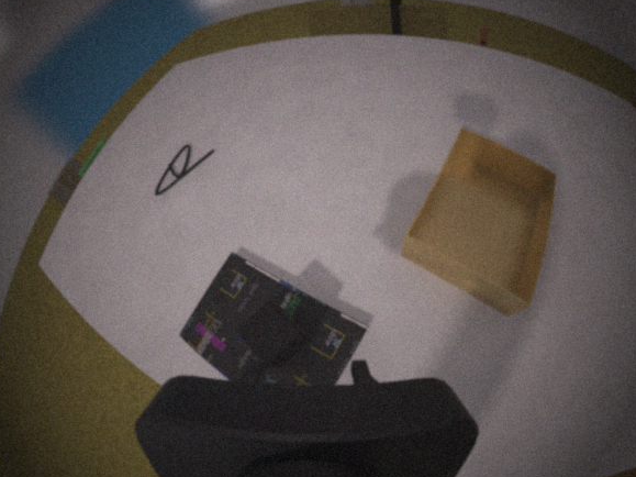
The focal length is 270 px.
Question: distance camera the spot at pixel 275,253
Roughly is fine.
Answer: 295 mm

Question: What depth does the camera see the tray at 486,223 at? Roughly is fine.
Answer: 256 mm

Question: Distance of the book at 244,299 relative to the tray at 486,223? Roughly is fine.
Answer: 274 mm

